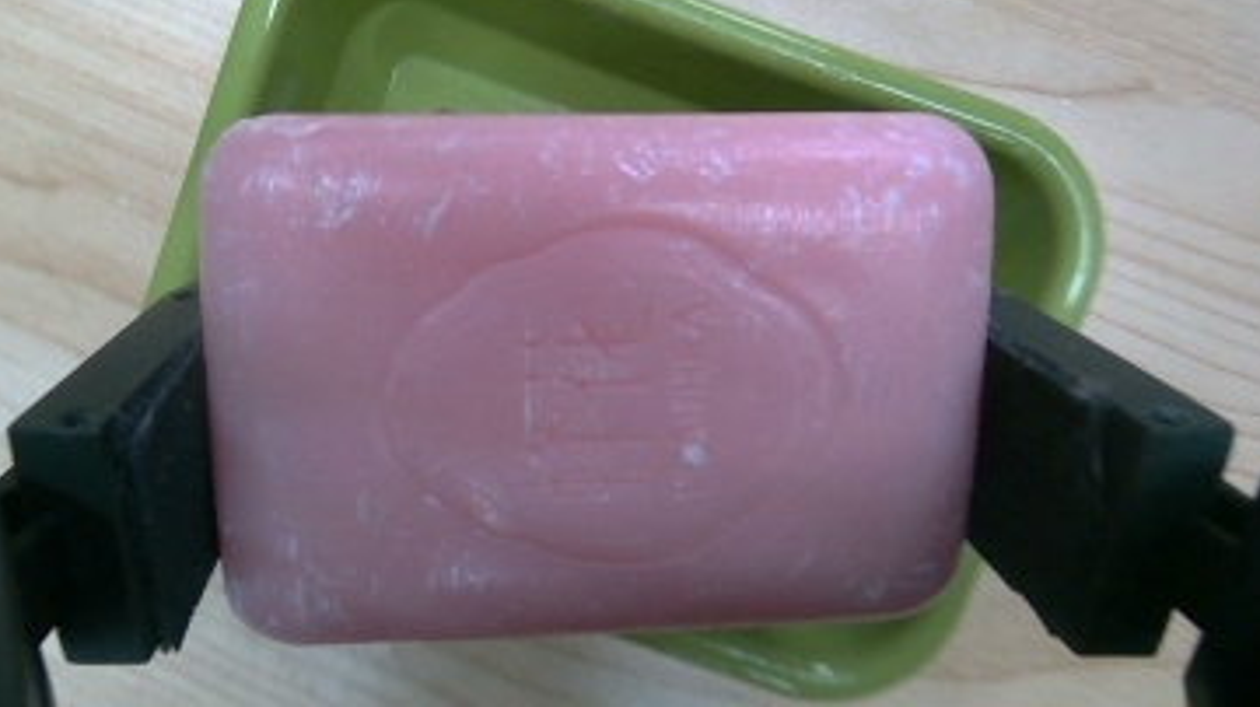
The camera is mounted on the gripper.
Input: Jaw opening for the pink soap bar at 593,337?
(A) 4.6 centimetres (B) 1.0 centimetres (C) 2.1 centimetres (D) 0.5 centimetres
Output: (A) 4.6 centimetres
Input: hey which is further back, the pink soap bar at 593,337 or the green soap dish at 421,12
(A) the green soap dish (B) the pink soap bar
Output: (A) the green soap dish
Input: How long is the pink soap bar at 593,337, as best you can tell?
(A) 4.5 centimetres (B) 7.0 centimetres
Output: (B) 7.0 centimetres
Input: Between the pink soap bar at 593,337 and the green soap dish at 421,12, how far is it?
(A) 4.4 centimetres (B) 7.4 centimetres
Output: (B) 7.4 centimetres
